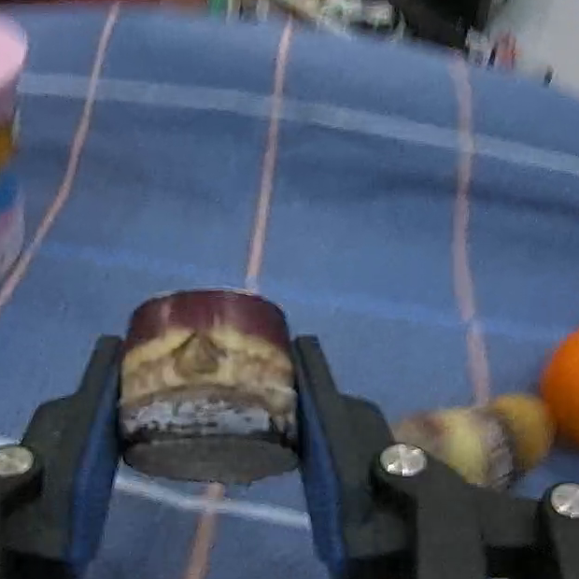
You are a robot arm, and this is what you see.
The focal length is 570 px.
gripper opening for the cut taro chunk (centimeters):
3
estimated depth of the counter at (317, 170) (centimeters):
25
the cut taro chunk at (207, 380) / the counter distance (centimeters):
17
